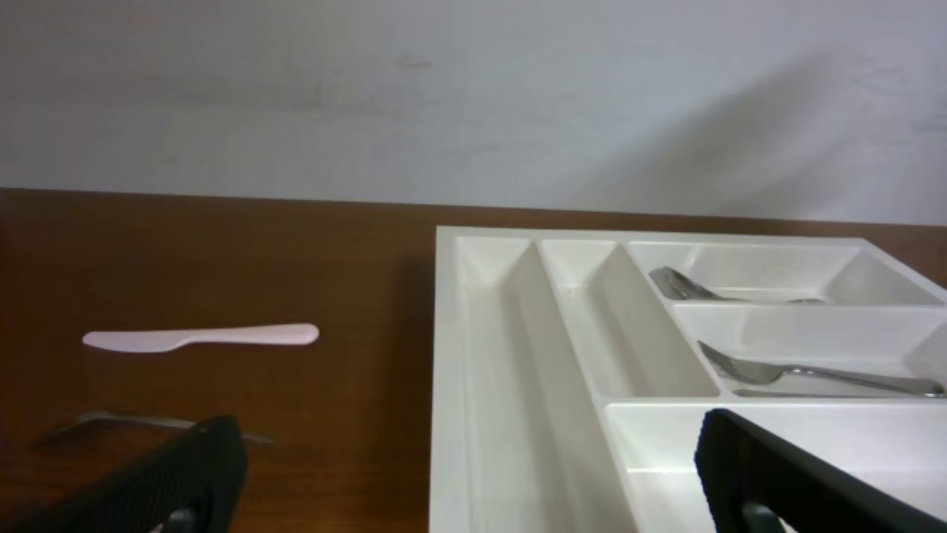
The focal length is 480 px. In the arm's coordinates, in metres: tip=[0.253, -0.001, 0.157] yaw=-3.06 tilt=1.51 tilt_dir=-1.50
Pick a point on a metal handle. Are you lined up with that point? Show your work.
Metal handle: at (912, 385)
Going straight down, the gripper lands: below the picture
Gap right in the picture ≈ 0.352 m
Gap up in the picture ≈ 0.209 m
Picture right, in the arm's axes = (cos(yaw), sin(yaw)) = (cos(-3.06), sin(-3.06)) = (-0.997, -0.082)
Picture up, in the arm's axes = (-sin(yaw), cos(yaw)) = (0.082, -0.997)
Move = gap right × picture right + gap up × picture up = 0.352 × (-0.997, -0.082) + 0.209 × (0.082, -0.997) = (-0.334, -0.237) m
New position = tip + move = (0.253, -0.001) + (-0.334, -0.237) = (-0.081, -0.238) m
Distance to move = √((-0.334)² + (-0.237)²) = 0.410 m
Lined up (within 0.02 m)? 0.410 ≥ 0.02, so no
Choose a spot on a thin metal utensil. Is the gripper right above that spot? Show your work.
Thin metal utensil: at (678, 287)
Going straight down, the gripper lands: below the picture
Gap right in the picture ≈ 0.200 m
Gap up in the picture ≈ 0.310 m
Picture right, in the arm's axes = (cos(yaw), sin(yaw)) = (cos(-3.06), sin(-3.06)) = (-0.997, -0.082)
Picture up, in the arm's axes = (-sin(yaw), cos(yaw)) = (0.082, -0.997)
Move = gap right × picture right + gap up × picture up = 0.200 × (-0.997, -0.082) + 0.310 × (0.082, -0.997) = (-0.174, -0.325) m
New position = tip + move = (0.253, -0.001) + (-0.174, -0.325) = (0.079, -0.326) m
Distance to move = √((-0.174)² + (-0.325)²) = 0.369 m
Lined up (within 0.02 m)? 0.369 ≥ 0.02, so no
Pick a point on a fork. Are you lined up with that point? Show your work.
Fork: at (755, 372)
Going straight down, the gripper lands: below the picture
Gap right in the picture ≈ 0.229 m
Gap up in the picture ≈ 0.214 m
Picture right, in the arm's axes = (cos(yaw), sin(yaw)) = (cos(-3.06), sin(-3.06)) = (-0.997, -0.082)
Picture up, in the arm's axes = (-sin(yaw), cos(yaw)) = (0.082, -0.997)
Move = gap right × picture right + gap up × picture up = 0.229 × (-0.997, -0.082) + 0.214 × (0.082, -0.997) = (-0.211, -0.232) m
New position = tip + move = (0.253, -0.001) + (-0.211, -0.232) = (0.042, -0.233) m
Distance to move = √((-0.211)² + (-0.232)²) = 0.314 m
Lined up (within 0.02 m)? 0.314 ≥ 0.02, so no
